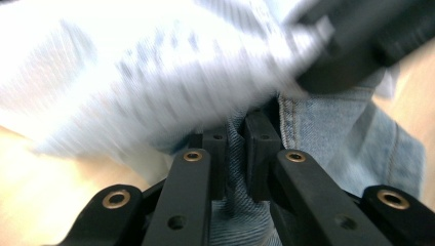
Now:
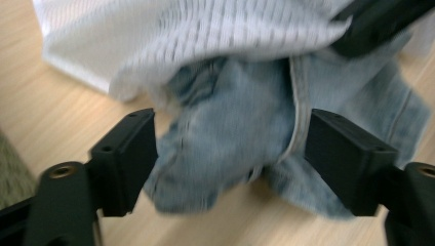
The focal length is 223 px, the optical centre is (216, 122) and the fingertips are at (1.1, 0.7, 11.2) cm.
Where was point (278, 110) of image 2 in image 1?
[239, 171]
